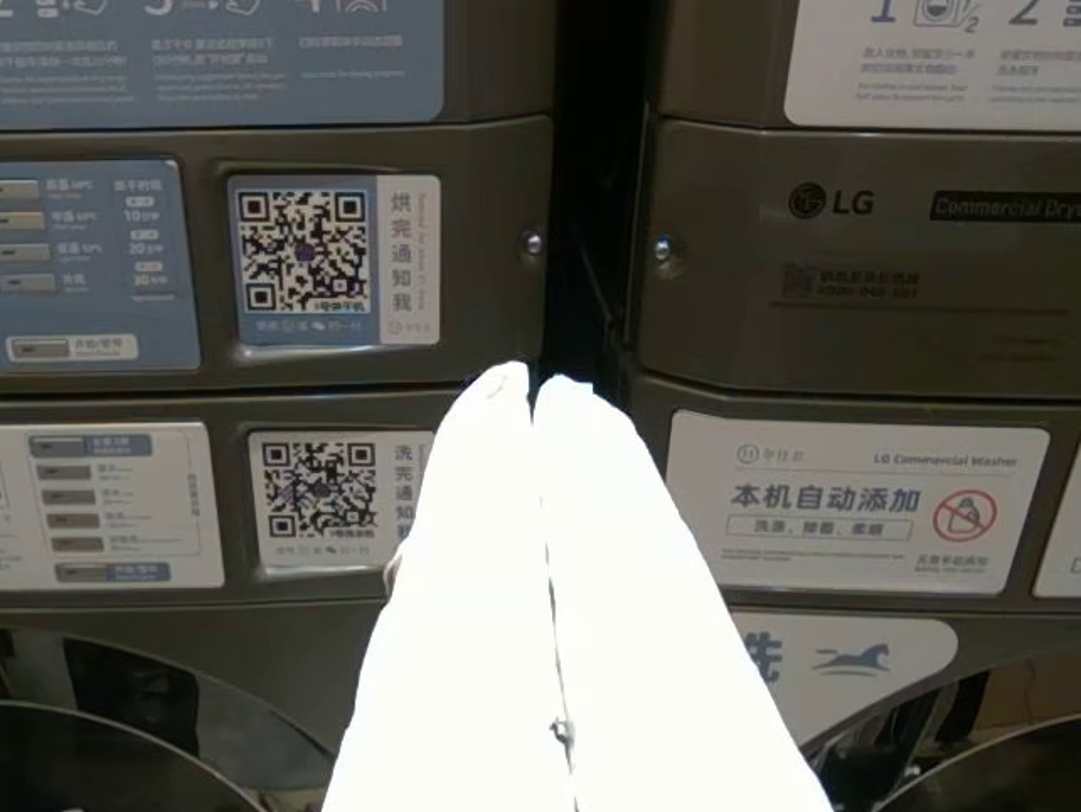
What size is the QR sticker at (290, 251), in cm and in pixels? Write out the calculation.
Real size ≈ 6.2 cm
Edge pixels: (241, 251), (369, 251)
Apparent size = 369 - 241 = 128 px
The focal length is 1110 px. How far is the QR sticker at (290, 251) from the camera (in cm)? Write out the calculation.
Depth = focal length · real size / apparent size = 1110 · 6.2 / 128 = 53.8 cm
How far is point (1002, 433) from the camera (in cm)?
56.5
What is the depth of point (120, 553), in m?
0.62
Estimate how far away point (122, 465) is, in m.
0.59
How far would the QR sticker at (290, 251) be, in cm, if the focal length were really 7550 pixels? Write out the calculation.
Depth = focal length · real size / apparent size = 7550 · 6.2 / 128 = 365.7 cm
